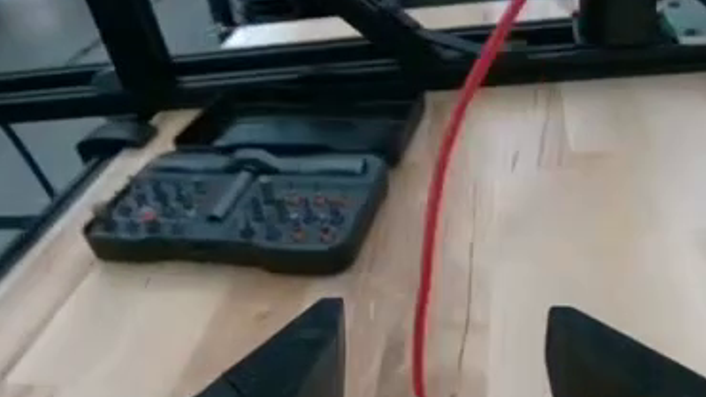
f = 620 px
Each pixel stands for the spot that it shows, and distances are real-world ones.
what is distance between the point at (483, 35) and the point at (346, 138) The Euclidean distance from the point at (483, 35) to the point at (346, 138) measures 6.1 inches.
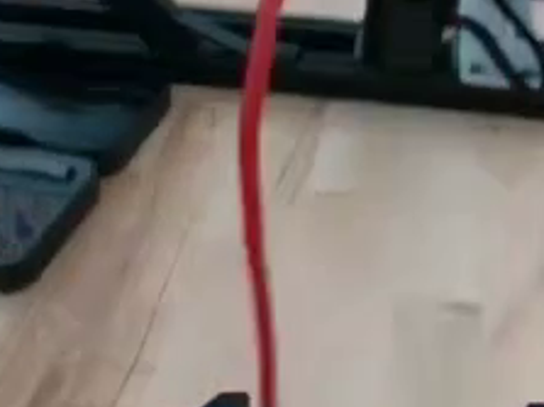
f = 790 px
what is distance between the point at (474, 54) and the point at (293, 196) The Euclidean distance from the point at (474, 54) to the point at (293, 196) measures 6.0 inches.
